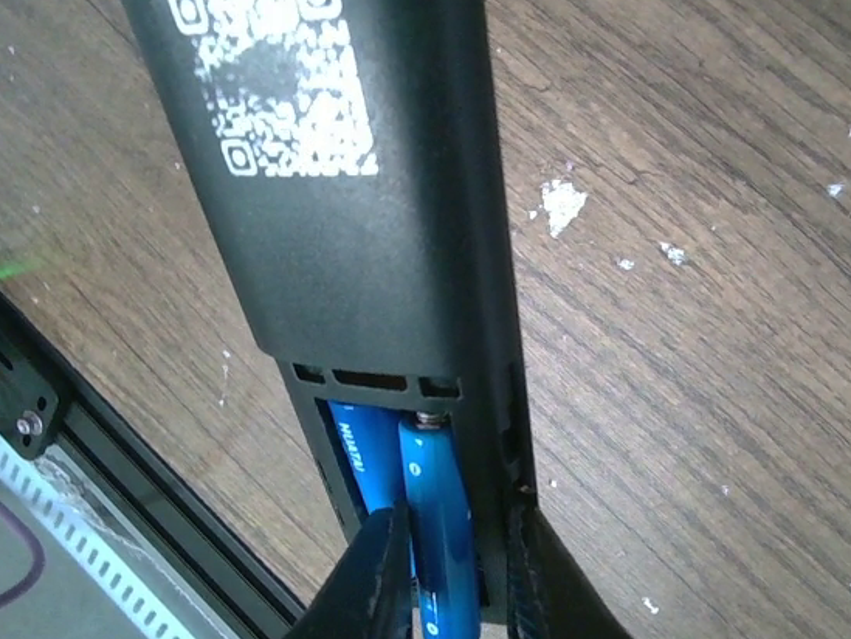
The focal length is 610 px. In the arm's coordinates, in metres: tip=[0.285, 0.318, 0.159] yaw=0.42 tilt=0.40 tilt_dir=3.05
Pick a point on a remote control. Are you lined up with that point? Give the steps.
Remote control: at (352, 138)
Where the gripper would land: (481, 542)
Error right in the image: about -0.005 m
Error up in the image: about 0.060 m
Image right, in the arm's axes = (cos(yaw), sin(yaw)) = (cos(0.42), sin(0.42)) = (0.913, 0.408)
Image up, in the arm's axes = (-sin(yaw), cos(yaw)) = (-0.408, 0.913)
Move = error right * image right + error up * image up = -0.005 * (0.913, 0.408) + 0.060 * (-0.408, 0.913) = (-0.029, 0.053) m
New position = tip + move = (0.285, 0.318) + (-0.029, 0.053) = (0.256, 0.371) m
Length of the move = sqrt((-0.029)^2 + 0.053^2) = 0.060 m
Lined up (within 0.02 m)? 0.060 >= 0.02, so no
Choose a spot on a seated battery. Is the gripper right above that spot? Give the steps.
Seated battery: at (352, 445)
Where the gripper would land: (481, 542)
Error right in the image: about -0.019 m
Error up in the image: about 0.017 m
Image right, in the arm's axes = (cos(yaw), sin(yaw)) = (cos(0.42), sin(0.42)) = (0.913, 0.408)
Image up, in the arm's axes = (-sin(yaw), cos(yaw)) = (-0.408, 0.913)
Move = error right * image right + error up * image up = -0.019 * (0.913, 0.408) + 0.017 * (-0.408, 0.913) = (-0.024, 0.008) m
New position = tip + move = (0.285, 0.318) + (-0.024, 0.008) = (0.261, 0.326) m
Length of the move = sqrt((-0.024)^2 + 0.008^2) = 0.025 m
Lined up (within 0.02 m)? 0.025 >= 0.02, so no
